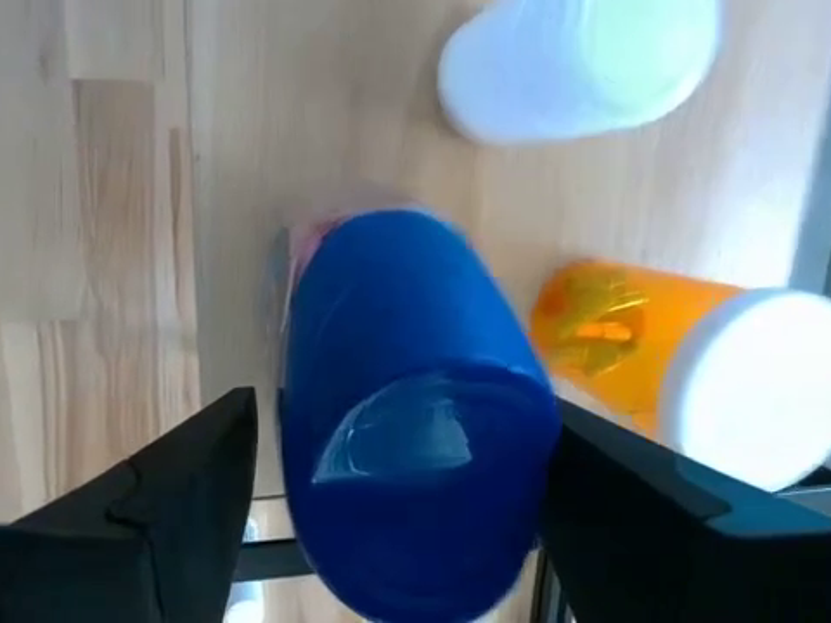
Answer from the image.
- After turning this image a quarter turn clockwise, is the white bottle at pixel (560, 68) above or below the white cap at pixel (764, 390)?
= above
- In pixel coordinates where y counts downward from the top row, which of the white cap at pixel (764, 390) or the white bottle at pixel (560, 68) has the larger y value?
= the white cap
